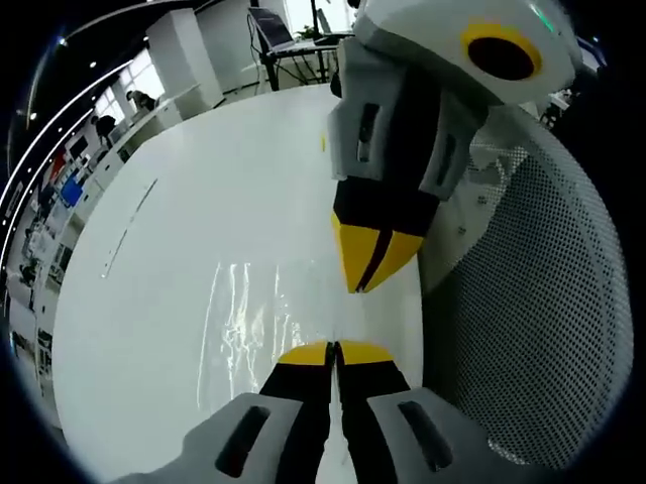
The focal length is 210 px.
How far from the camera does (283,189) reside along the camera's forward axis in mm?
298

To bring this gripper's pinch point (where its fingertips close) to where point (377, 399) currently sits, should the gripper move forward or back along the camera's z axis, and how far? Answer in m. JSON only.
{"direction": "back", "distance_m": 0.069}

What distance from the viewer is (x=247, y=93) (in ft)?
11.045

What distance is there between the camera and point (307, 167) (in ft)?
1.038

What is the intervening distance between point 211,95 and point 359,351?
16.549 ft

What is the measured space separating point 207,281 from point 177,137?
2.274 ft

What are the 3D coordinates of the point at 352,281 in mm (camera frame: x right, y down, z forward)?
(13, 21, 118)

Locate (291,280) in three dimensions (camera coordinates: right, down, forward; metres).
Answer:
(-0.040, 0.039, 0.219)

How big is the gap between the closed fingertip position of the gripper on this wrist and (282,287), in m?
0.103

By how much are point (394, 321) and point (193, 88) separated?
4.655 metres

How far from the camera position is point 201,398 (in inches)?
6.02

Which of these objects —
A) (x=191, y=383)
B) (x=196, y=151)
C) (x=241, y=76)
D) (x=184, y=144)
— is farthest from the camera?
(x=241, y=76)

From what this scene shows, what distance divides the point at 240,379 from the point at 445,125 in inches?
10.02

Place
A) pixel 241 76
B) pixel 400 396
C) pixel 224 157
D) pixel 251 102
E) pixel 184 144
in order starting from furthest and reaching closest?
pixel 241 76 → pixel 251 102 → pixel 184 144 → pixel 224 157 → pixel 400 396

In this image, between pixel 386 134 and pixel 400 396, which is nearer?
pixel 400 396

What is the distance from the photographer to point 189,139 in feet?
1.689

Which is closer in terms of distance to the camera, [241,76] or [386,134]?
[386,134]

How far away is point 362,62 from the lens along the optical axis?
0.204 feet

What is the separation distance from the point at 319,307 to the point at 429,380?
0.132 metres

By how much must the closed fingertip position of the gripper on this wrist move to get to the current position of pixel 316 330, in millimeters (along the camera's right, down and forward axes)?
(-10, 31, 64)

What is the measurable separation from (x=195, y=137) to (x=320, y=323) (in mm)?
653

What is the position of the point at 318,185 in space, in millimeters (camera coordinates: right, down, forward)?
(-15, -82, 291)

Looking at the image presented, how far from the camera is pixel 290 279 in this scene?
220 millimetres

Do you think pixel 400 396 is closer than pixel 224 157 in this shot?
Yes

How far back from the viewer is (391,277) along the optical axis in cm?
20.7

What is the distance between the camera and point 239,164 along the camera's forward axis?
35.5 centimetres

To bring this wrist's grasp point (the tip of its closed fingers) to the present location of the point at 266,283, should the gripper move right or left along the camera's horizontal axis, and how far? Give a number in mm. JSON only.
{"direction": "left", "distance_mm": 64}
